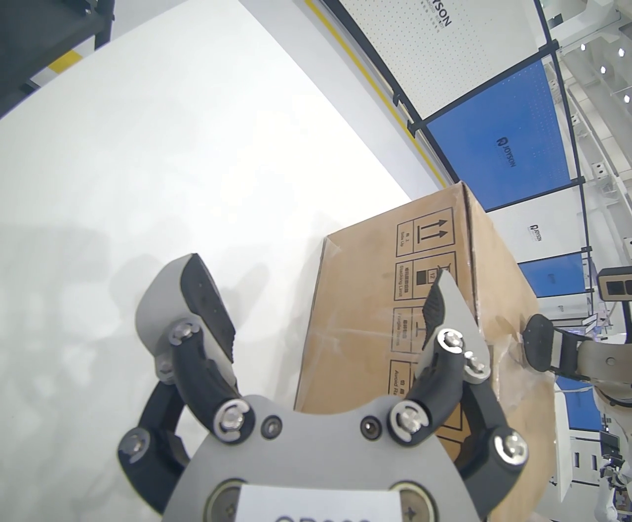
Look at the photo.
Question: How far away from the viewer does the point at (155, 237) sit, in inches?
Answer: 6.9 inches

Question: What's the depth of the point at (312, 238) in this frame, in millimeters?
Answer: 289 millimeters

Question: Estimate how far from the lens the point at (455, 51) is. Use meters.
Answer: 1.646 meters

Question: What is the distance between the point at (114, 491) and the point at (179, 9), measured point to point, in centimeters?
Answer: 41.2 centimeters

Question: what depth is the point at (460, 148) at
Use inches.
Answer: 90.5 inches

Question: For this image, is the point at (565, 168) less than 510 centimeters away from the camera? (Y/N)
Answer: Y

